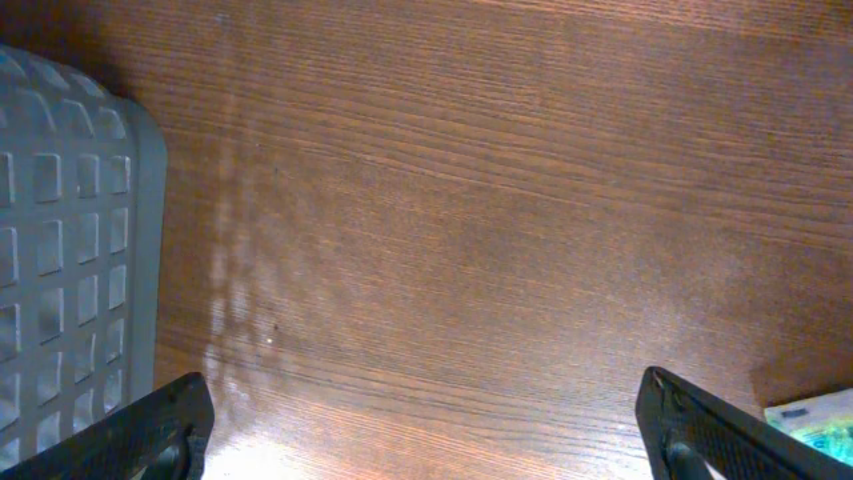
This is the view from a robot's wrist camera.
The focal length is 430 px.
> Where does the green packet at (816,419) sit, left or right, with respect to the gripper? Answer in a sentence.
To grasp the green packet at (816,419), the jaws have to slide right.
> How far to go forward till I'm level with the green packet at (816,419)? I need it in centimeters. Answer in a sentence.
The fingertips would come level with the green packet at (816,419) after a forward move of 11.7 centimeters.
